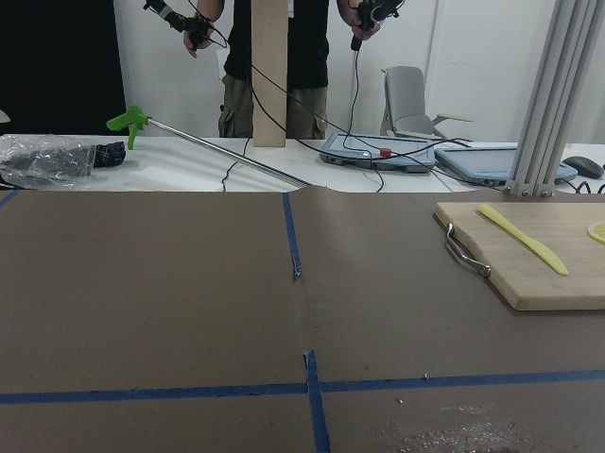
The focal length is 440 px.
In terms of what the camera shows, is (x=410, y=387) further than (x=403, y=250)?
No

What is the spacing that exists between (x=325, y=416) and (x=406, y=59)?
2470mm

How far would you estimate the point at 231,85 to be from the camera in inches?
62.23

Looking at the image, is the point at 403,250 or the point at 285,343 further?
the point at 403,250

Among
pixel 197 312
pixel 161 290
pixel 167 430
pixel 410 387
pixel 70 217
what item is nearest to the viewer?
pixel 167 430

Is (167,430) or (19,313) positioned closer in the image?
(167,430)

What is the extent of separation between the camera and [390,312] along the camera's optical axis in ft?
1.406

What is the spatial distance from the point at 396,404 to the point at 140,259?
322mm

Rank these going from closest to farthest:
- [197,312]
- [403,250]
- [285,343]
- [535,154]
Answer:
[285,343], [197,312], [403,250], [535,154]

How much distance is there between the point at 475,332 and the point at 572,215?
32.1 centimetres

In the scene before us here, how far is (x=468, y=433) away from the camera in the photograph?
12.13 inches

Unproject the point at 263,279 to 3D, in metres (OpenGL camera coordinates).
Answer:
(-0.042, -0.055, -0.470)

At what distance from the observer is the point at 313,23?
1516 millimetres

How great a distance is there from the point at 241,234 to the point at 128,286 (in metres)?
0.158

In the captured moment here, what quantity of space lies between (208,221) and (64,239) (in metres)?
0.174

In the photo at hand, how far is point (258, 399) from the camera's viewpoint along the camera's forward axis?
0.328 metres

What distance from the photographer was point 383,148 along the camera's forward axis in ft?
3.759

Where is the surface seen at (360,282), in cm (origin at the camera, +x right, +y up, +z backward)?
(6.2, -5.8, -47.4)

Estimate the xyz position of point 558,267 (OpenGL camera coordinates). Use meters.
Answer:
(0.279, -0.042, -0.479)

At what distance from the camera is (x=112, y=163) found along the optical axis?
3.484 feet

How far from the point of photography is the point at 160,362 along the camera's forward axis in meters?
0.358

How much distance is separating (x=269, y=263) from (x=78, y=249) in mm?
224

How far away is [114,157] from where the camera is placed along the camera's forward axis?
105.7cm
